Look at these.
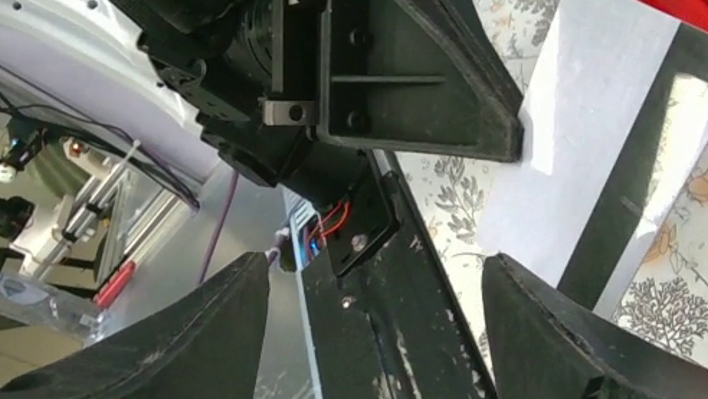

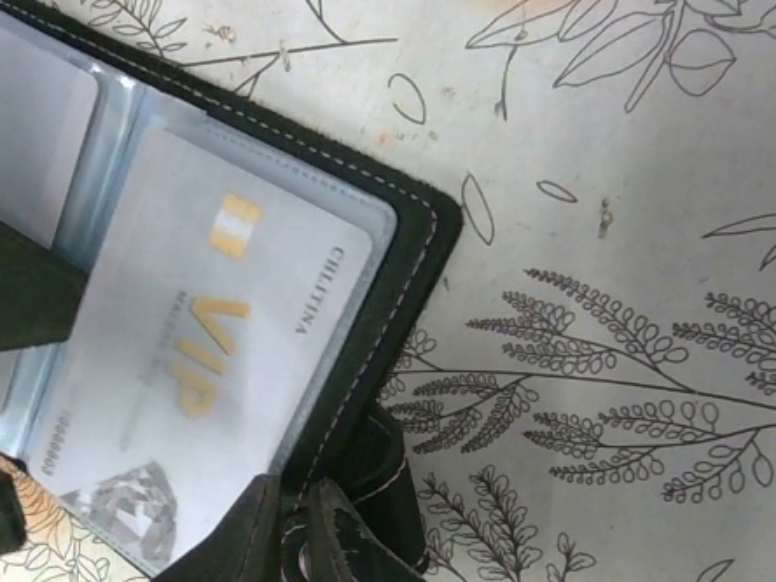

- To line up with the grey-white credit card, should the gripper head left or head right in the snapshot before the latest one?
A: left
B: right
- B
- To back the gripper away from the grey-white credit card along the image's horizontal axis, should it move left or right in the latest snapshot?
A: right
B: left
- A
